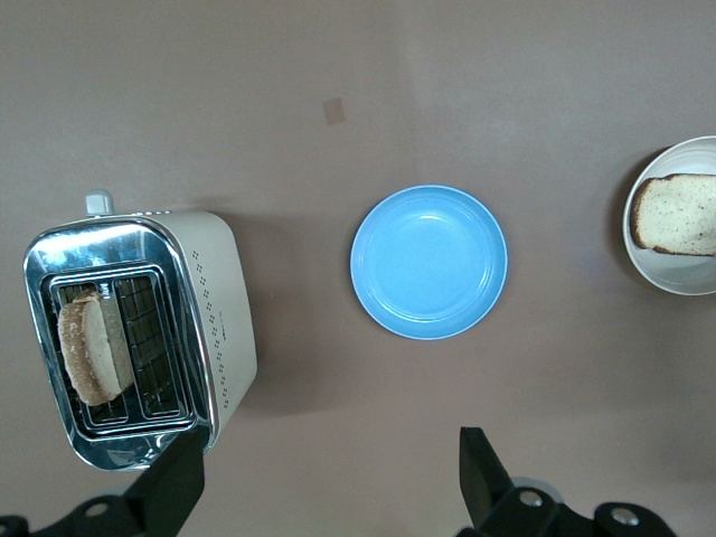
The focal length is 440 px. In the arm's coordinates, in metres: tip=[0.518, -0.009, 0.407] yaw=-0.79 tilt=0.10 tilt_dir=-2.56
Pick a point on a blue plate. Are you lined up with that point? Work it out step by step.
Blue plate: at (429, 261)
Where the gripper would land: (359, 264)
Error right in the image ≈ 0.091 m
Error up in the image ≈ 0.000 m
Image right, in the arm's axes = (cos(yaw), sin(yaw)) = (cos(-0.79), sin(-0.79)) = (0.704, -0.710)
Image up, in the arm's axes = (-sin(yaw), cos(yaw)) = (0.710, 0.704)
Move = error right × image right + error up × image up = 0.091 × (0.704, -0.710) + 0.000 × (0.710, 0.704) = (0.064, -0.065) m
Goal = tip + move = (0.518, -0.009) + (0.064, -0.065) = (0.582, -0.074) m
Distance to move = √(0.064² + (-0.065)²) = 0.091 m
Lined up (within 0.02 m)? 0.091 ≥ 0.02, so no
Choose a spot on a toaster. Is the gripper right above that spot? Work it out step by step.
Toaster: at (140, 337)
Where the gripper would land: (359, 264)
Error right in the image ≈ -0.219 m
Error up in the image ≈ -0.048 m
Image right, in the arm's axes = (cos(yaw), sin(yaw)) = (cos(-0.79), sin(-0.79)) = (0.704, -0.710)
Image up, in the arm's axes = (-sin(yaw), cos(yaw)) = (0.710, 0.704)
Move = error right × image right + error up × image up = -0.219 × (0.704, -0.710) + (-0.048) × (0.710, 0.704) = (-0.188, 0.122) m
Goal = tip + move = (0.518, -0.009) + (-0.188, 0.122) = (0.330, 0.113) m
Distance to move = √((-0.188)² + 0.122²) = 0.224 m
Lined up (within 0.02 m)? 0.224 ≥ 0.02, so no
